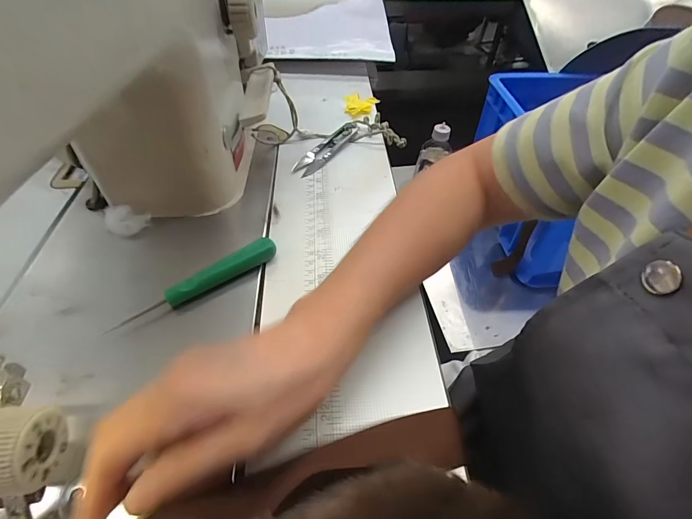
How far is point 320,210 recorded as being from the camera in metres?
0.342

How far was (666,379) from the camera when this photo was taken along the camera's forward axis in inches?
6.13

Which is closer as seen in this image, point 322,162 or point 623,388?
point 623,388

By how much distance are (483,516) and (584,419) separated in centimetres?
6.7

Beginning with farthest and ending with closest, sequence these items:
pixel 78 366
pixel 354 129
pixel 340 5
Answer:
pixel 340 5
pixel 354 129
pixel 78 366

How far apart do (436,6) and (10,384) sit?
94.6cm

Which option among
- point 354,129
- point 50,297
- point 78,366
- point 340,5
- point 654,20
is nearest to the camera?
point 78,366

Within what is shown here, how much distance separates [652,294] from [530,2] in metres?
0.937

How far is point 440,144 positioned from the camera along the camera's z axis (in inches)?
27.82

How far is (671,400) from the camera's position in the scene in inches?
6.00

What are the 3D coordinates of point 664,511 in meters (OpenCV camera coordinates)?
(0.124, 0.098, 0.145)

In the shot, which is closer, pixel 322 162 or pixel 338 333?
pixel 338 333

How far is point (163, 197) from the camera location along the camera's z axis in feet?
1.023

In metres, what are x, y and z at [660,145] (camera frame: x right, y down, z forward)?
(0.154, -0.056, 0.182)

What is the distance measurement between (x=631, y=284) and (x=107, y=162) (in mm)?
344

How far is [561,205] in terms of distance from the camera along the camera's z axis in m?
0.255

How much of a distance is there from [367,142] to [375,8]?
398 mm

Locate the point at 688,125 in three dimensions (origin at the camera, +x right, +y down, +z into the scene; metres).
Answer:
(0.159, -0.062, 0.172)

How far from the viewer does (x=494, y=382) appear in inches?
10.97

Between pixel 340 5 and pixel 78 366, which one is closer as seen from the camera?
pixel 78 366

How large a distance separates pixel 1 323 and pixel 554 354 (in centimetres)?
35.6

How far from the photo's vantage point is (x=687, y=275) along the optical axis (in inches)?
6.13

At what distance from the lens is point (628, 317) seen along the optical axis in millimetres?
171
